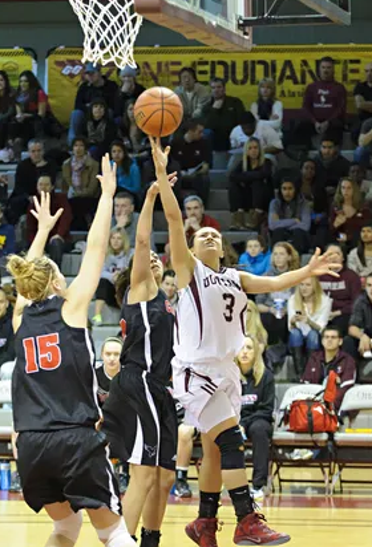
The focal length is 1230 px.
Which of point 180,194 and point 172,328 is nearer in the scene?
point 172,328

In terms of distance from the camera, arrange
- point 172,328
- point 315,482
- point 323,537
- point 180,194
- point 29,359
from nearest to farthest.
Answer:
point 29,359, point 172,328, point 323,537, point 315,482, point 180,194

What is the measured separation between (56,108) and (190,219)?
4.93 meters

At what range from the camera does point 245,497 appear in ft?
21.3

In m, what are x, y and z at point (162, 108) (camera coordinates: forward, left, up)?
(6.79, 0.13, 0.91)

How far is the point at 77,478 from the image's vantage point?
542 centimetres

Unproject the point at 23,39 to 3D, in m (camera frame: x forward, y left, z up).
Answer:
(20.27, 2.68, 3.86)

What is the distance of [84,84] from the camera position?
1766 centimetres

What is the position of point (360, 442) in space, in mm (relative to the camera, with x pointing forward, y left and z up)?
(11662, -1656, -1605)

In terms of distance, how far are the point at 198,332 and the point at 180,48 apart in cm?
1200

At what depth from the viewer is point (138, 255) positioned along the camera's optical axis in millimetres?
6665

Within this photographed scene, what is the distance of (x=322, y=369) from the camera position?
12709mm

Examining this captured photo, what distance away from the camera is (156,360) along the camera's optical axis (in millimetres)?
6821

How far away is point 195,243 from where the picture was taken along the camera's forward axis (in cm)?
682

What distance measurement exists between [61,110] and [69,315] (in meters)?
13.2

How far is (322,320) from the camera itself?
1336 cm

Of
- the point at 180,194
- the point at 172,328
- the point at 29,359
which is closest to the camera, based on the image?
the point at 29,359

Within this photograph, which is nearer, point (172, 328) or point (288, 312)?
point (172, 328)

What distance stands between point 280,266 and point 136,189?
323cm

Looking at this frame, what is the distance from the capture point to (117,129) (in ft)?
56.7

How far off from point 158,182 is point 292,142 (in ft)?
37.2

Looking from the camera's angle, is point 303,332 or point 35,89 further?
point 35,89

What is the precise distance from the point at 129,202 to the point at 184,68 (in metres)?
3.32
